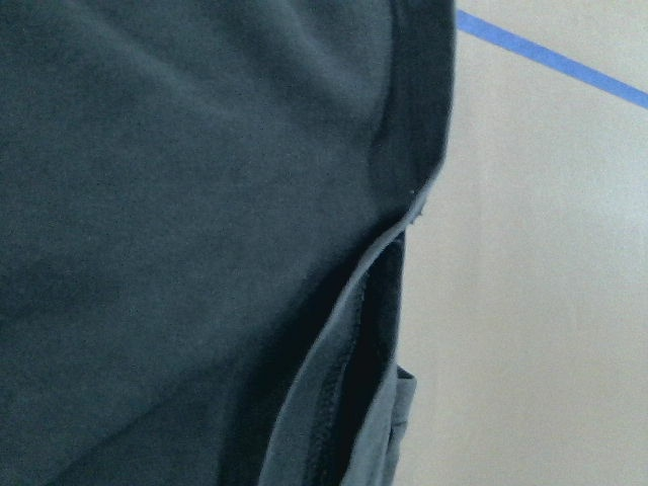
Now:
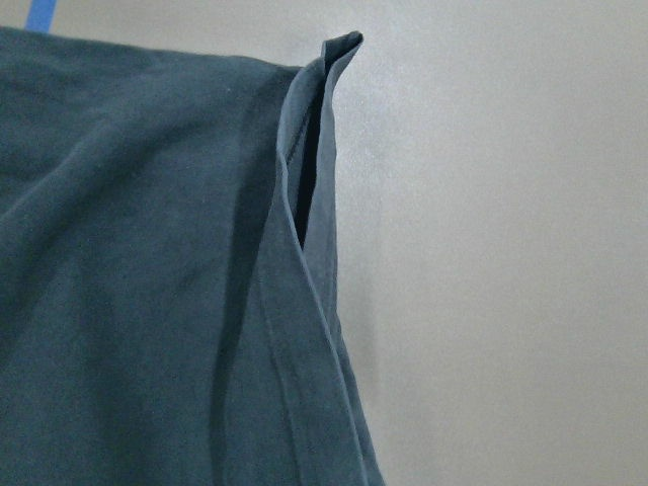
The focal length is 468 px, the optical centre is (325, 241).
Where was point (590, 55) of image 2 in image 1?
out of view
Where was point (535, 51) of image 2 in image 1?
out of view
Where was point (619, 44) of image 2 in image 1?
out of view
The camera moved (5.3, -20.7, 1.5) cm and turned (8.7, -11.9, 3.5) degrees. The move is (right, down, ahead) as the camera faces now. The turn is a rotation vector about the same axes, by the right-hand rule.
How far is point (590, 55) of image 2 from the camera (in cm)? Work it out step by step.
Same point in image 1: out of view, so can't triangulate
Estimated depth ≈ 30.0 cm
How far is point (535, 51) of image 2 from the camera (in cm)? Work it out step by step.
Same point in image 1: out of view, so can't triangulate
Estimated depth ≈ 28.8 cm
